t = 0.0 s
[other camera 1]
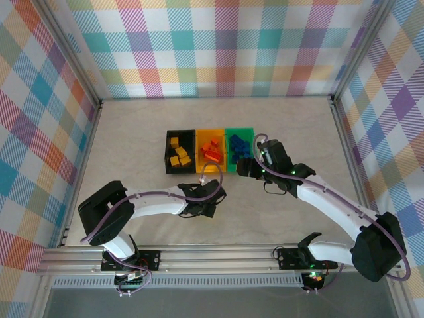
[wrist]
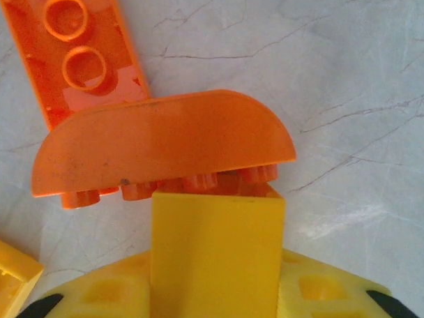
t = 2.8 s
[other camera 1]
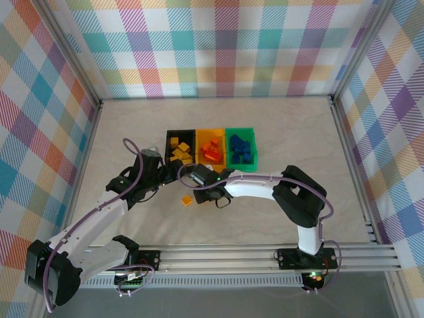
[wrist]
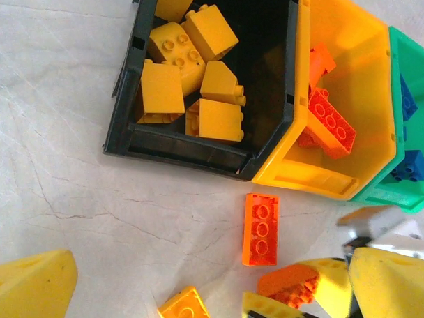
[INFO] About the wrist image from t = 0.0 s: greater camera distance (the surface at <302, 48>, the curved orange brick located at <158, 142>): The surface at <302, 48>
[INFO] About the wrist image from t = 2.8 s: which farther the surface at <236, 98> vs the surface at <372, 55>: The surface at <372, 55>
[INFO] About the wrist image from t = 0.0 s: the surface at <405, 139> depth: 0.097 m
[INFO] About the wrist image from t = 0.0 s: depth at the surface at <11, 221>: 0.096 m
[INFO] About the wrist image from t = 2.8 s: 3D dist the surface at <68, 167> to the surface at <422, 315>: 0.207 m
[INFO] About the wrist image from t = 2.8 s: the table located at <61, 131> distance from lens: 0.199 m
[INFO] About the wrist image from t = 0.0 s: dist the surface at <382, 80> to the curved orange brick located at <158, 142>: 0.082 m
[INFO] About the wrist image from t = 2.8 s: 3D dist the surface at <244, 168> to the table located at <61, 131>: 0.141 m
